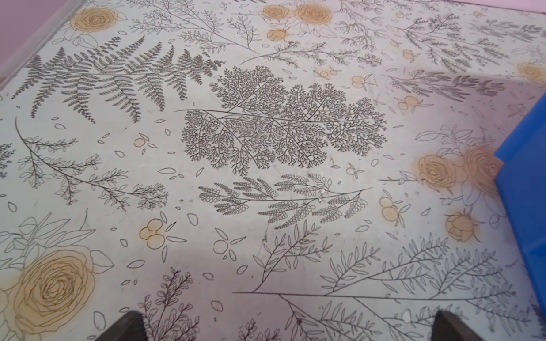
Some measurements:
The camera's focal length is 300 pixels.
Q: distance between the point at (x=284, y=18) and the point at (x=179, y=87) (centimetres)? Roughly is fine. Around 14 cm.
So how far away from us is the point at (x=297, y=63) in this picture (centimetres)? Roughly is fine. Around 27 cm.
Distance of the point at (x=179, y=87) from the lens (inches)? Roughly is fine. Around 10 in.
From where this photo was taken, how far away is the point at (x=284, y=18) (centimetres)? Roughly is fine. Around 30 cm.
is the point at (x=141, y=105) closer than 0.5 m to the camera Yes.
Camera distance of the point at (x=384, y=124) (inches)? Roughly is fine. Around 9 in.
